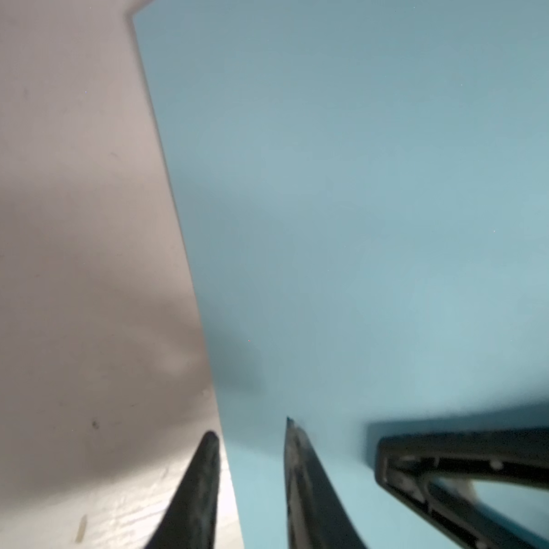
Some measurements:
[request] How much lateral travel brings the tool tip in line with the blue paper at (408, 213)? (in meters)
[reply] 0.045 m to the right.
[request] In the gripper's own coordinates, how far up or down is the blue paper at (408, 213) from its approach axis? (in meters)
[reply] 0.061 m up.
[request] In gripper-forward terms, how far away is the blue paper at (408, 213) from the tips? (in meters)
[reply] 0.024 m.
